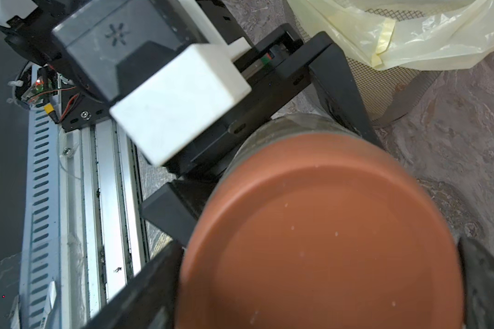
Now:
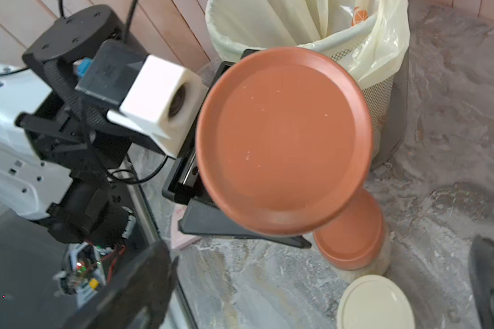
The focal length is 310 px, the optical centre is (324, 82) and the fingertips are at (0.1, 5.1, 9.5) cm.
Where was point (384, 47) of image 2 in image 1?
[470, 34]
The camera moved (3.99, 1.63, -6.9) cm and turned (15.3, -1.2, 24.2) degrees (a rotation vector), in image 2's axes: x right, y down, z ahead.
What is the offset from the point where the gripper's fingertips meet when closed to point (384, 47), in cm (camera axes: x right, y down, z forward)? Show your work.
Same point in image 1: (470, 34)
Lens distortion: small
Corrected for the turn = (470, 34) rotated by (-15.3, 1.2, -24.2) degrees = (458, 59)
Disparity in x = 458 − 384 = 74 px
Pixels from centre = 458 − 324 = 134 px
Depth = (focal length × move right − pixels from centre × move ahead) / disparity = (310 × 3.99 − 134 × (-6.9)) / 74 = (1236.9 − (-924.6)) / 74 = 2161.5 / 74 = 29.2 cm
Right of the camera ≈ 5.6 cm
Down from the camera ≈ -3.1 cm
Offset = (right, down, depth) − fingertips = (5.6, -3.1, 29.2) − (0.1, 5.1, 9.5) = (5.5, -8.2, 19.7) cm
Between the fingers? no
